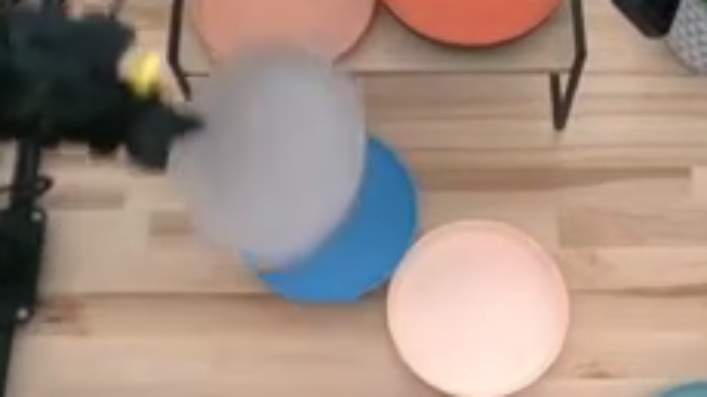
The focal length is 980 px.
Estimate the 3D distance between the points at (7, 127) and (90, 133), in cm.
6.5
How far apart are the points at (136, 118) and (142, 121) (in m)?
0.011
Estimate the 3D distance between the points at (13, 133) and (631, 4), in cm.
46.4
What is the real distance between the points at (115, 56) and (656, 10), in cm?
42.1
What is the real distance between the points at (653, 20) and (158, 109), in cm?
36.6
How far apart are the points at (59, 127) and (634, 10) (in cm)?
44.2
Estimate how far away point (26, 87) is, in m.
0.687
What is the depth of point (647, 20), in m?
0.633
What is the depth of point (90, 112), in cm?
77.1
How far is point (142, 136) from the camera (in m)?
0.737
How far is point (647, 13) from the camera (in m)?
0.629
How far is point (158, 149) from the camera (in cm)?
74.2
